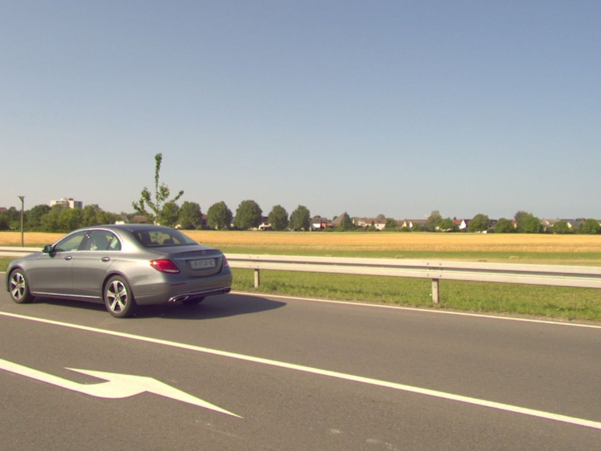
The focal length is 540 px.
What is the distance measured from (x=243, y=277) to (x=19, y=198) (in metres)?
19.7

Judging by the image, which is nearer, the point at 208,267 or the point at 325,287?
the point at 208,267

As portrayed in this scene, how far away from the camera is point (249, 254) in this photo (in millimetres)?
7606

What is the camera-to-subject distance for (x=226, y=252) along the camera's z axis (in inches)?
294

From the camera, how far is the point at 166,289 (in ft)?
25.0

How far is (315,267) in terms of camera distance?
10.9m

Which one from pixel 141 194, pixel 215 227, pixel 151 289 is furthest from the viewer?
pixel 141 194

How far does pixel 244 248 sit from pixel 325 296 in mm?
3042

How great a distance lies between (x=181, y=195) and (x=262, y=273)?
43.0ft

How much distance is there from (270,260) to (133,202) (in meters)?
12.7

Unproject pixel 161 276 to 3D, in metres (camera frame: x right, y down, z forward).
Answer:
(-2.00, 0.71, 7.52)

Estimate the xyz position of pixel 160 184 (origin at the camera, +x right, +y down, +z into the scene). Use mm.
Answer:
(-5140, -1426, 19102)

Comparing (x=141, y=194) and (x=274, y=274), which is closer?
(x=274, y=274)

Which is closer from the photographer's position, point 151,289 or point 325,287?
point 151,289

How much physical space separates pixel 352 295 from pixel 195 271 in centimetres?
415

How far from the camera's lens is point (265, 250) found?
804cm

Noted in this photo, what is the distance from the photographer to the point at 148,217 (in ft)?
63.5

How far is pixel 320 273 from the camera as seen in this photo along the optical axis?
35.2 ft

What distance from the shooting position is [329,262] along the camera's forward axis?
10.7 meters

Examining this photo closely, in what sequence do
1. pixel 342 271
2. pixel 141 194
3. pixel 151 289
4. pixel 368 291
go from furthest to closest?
pixel 141 194 → pixel 368 291 → pixel 342 271 → pixel 151 289

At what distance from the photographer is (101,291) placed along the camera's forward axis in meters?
8.47

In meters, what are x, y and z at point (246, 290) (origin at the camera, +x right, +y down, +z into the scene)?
(-0.77, 0.87, 7.37)

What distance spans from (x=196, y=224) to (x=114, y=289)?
1609 millimetres
